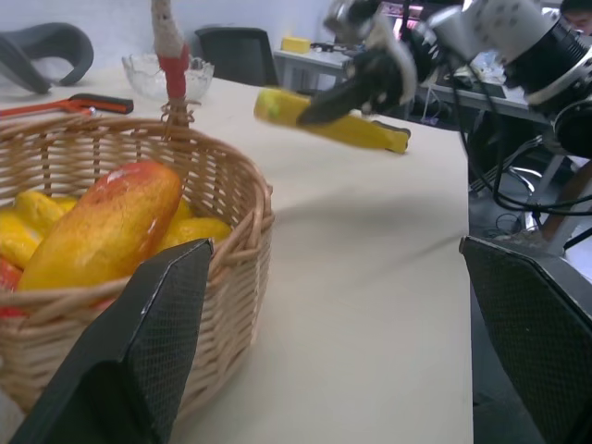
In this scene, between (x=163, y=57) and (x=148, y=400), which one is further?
(x=163, y=57)

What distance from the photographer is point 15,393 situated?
0.141m

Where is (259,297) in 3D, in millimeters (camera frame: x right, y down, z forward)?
(-20, 46, 224)

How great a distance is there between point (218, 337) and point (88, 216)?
0.312 feet

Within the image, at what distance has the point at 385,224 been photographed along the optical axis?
398mm

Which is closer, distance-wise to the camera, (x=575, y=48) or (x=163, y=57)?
(x=163, y=57)

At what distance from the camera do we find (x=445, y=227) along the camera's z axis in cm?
41.0

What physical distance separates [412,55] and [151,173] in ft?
0.826

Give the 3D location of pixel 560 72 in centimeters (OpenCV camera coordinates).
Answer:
(24.9, -13.9, 33.3)

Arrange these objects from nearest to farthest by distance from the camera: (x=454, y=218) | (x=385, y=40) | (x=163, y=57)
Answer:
(x=163, y=57) → (x=385, y=40) → (x=454, y=218)

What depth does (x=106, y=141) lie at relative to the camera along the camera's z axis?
0.273m

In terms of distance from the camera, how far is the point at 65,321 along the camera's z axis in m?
0.124

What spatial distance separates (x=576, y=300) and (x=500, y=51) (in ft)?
1.213

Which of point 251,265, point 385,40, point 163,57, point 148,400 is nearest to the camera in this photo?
point 148,400

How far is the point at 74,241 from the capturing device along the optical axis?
0.181 m

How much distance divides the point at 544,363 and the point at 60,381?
82 mm

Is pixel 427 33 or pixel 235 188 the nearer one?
pixel 235 188

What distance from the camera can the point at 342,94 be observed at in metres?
0.329

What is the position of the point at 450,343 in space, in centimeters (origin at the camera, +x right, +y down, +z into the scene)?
(11.9, 9.1, 27.2)

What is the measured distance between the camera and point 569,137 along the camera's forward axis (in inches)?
13.64

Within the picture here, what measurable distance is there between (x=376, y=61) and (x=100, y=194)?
246 millimetres

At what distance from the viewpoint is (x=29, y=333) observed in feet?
0.397
